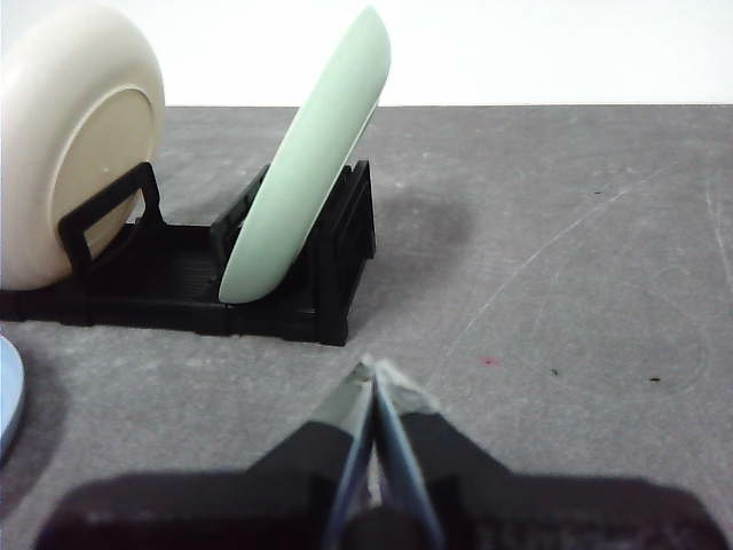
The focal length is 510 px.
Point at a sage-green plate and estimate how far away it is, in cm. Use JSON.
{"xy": [326, 126], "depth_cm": 24.0}
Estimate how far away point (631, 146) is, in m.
0.56
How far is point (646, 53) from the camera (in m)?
0.65
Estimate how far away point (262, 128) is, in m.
0.69
